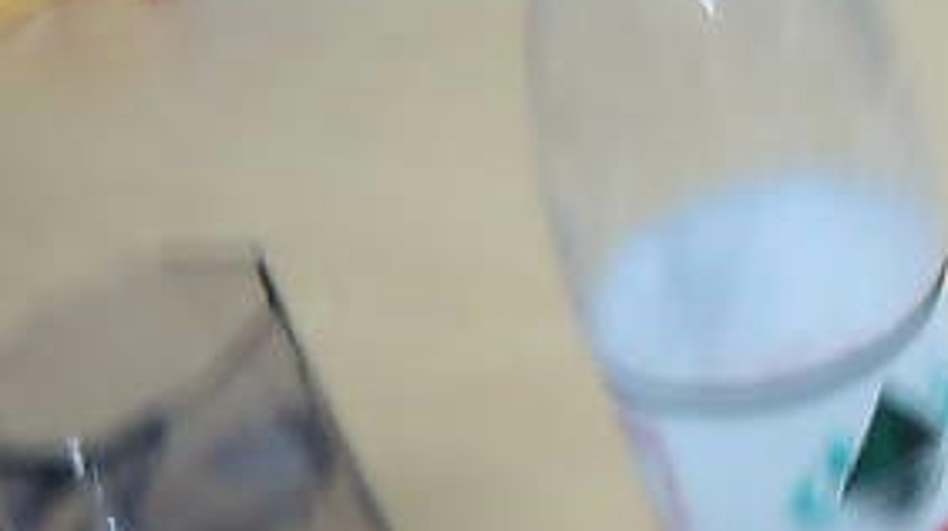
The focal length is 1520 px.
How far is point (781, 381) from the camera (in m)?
0.231
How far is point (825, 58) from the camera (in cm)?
22.0
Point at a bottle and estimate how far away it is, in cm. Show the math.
Position in the image: (724, 119)
Edges: (577, 298), (933, 209)
Apparent size = √((933 - 577)² + (298 - 209)²) = 367 px
Physical size ≈ 5.7 cm
Distance from the camera = focal length · physical size / apparent size = 1520 · 5.7 / 367 = 23.6 cm
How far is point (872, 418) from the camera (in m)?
0.238
